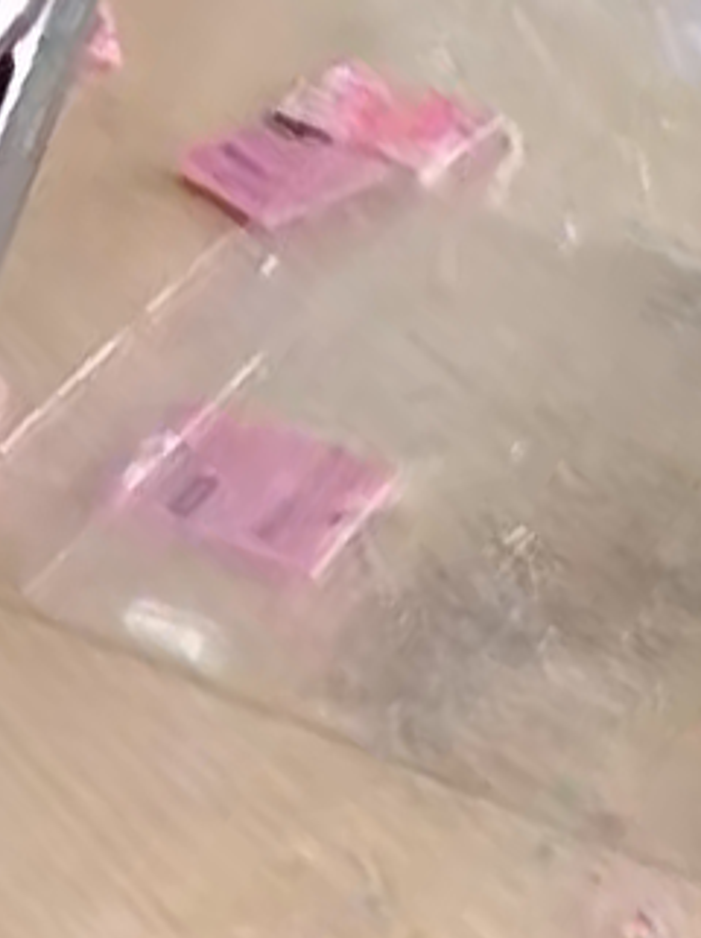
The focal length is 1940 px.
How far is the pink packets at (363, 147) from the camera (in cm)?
53.8
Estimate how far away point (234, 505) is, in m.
0.432
